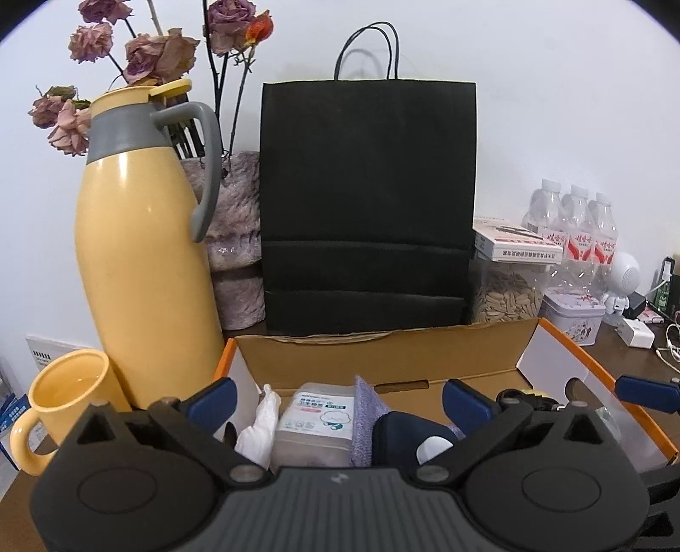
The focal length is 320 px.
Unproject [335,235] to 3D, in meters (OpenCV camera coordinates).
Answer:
(-0.007, -0.085, 0.368)

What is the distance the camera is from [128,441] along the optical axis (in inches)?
2.42

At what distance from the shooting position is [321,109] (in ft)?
1.018

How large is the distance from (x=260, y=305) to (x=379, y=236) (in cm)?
18.9

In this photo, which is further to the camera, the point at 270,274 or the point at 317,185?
the point at 270,274

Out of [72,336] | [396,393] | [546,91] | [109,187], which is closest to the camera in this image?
[109,187]

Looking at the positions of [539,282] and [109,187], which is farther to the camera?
[539,282]

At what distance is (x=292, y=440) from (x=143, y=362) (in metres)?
0.167

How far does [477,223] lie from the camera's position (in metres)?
0.380

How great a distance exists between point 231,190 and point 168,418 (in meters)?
0.327

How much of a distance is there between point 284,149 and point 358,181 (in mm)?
96

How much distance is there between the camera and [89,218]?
0.200 m

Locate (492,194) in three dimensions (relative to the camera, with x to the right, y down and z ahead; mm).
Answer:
(236, -175, 427)

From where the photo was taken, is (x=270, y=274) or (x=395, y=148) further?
(x=270, y=274)

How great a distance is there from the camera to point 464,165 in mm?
307

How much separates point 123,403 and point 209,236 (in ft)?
0.725

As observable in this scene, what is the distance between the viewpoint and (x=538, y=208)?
407 millimetres

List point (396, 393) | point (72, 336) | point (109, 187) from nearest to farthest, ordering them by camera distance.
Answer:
point (109, 187) < point (396, 393) < point (72, 336)

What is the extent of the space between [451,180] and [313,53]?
28.6 cm

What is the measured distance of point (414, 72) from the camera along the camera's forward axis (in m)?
0.358

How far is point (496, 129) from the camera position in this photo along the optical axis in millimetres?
381

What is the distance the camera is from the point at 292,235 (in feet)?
1.219

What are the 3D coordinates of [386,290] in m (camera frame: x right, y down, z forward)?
(0.057, -0.021, 0.387)
